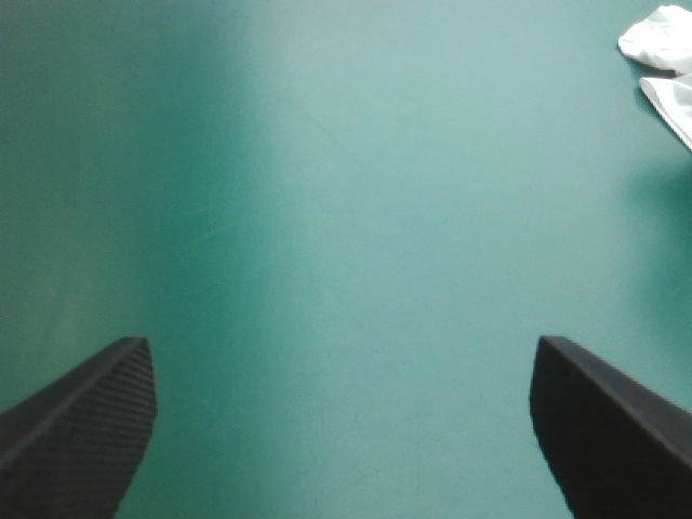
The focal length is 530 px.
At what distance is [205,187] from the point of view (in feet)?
1.473

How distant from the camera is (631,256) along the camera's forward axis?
1.437ft

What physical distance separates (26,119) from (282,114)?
0.742 feet

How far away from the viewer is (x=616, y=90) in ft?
1.886

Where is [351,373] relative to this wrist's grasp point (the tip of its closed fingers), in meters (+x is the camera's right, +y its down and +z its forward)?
(0.005, 0.063, 0.239)

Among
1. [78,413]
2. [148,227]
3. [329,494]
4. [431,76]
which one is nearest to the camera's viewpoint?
[78,413]

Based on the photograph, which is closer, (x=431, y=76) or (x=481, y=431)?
(x=481, y=431)

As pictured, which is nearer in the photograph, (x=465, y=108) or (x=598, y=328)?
(x=598, y=328)

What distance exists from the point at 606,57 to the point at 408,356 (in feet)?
1.475

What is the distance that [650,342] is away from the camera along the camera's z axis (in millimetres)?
392

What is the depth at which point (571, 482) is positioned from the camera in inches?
4.06

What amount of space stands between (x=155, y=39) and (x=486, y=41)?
363mm

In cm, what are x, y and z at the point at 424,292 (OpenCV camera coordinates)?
(6.2, 4.5, 40.2)

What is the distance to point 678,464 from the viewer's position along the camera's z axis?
72 mm

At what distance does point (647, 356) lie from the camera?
0.384 meters

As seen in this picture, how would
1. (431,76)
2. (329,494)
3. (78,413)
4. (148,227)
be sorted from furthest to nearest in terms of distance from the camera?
(431,76), (148,227), (329,494), (78,413)

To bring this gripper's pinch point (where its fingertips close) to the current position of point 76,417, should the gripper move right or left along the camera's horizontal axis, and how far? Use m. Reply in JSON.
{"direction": "left", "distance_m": 0.045}

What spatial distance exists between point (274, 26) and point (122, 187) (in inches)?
10.55

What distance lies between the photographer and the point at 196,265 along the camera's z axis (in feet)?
1.319

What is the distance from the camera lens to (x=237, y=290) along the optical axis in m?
0.392

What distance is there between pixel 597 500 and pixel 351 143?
422 mm

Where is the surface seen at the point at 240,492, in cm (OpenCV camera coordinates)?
(-5.8, 15.0, 31.2)

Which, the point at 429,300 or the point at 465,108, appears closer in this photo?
the point at 429,300

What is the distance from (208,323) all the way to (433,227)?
19.4 centimetres

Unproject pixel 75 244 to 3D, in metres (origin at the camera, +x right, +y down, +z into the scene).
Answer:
(-0.200, 0.009, 0.406)

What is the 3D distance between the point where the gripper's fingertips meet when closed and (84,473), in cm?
5.4

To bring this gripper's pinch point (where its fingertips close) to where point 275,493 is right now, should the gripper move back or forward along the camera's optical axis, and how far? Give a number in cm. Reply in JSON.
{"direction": "forward", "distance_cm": 19.3}
